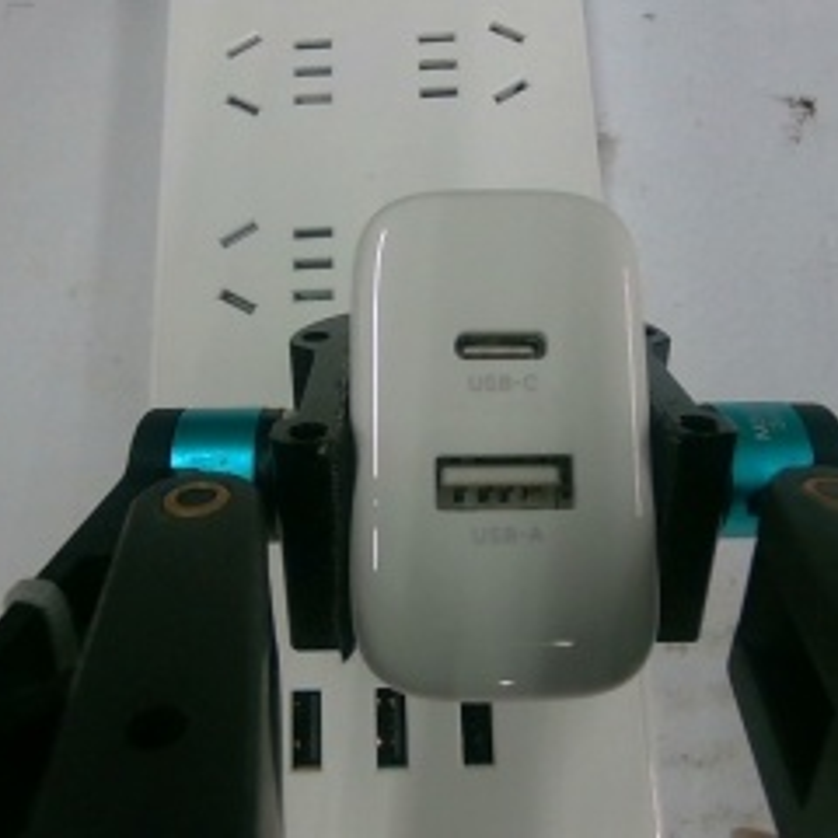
Input: If the image were flipped top-to-bottom, would the white power strip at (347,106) lie to the left or right of the white charger?
Output: left
Input: To put a marker next to the white power strip on the side nearest the white charger, should it go on the left or right of the white power strip in the photo?
Output: right
Input: Using a depth slice that isolates whichever of the white charger and the white power strip is nearer, would the slice contain the white power strip?
Output: no
Input: Suppose you skip the white power strip except when it is farther from the camera than the white charger. Do you skip the white power strip?
Output: no
